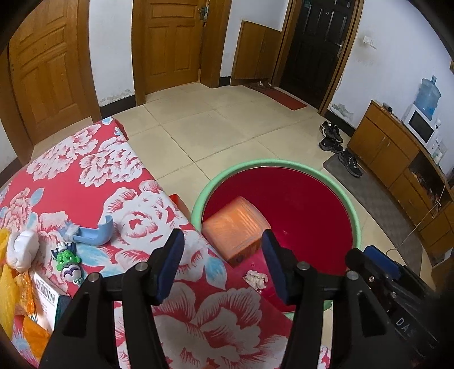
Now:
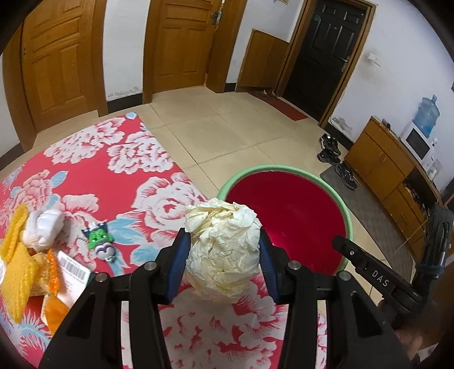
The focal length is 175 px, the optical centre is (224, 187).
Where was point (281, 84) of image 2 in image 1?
[277, 74]
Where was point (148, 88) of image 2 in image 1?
[141, 89]
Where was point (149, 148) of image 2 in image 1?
[120, 155]
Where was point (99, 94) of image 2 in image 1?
[91, 101]
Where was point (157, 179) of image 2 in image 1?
[124, 190]
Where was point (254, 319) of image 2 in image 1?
[233, 352]
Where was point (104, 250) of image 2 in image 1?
[70, 273]
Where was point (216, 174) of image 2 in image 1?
[214, 171]
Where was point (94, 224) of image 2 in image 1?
[62, 244]
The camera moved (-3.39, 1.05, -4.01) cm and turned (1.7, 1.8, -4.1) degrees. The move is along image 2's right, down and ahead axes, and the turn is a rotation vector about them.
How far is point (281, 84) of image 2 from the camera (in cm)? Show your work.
Match in image 1: (277, 74)
Lens distortion: too large to triangulate
Estimated depth ≈ 217.8 cm
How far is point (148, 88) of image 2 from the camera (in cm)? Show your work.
Match in image 1: (141, 89)
Lens distortion: too large to triangulate
Estimated depth ≈ 134.6 cm
